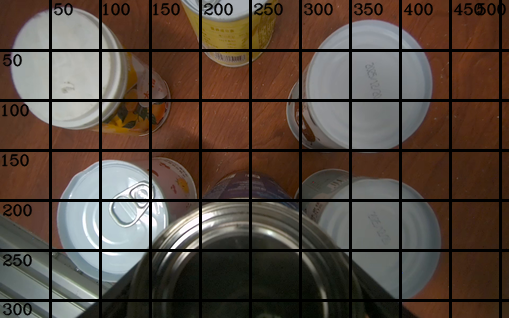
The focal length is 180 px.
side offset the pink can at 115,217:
8 centimetres to the left
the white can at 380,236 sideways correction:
8 centimetres to the right
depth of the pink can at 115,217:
12 centimetres
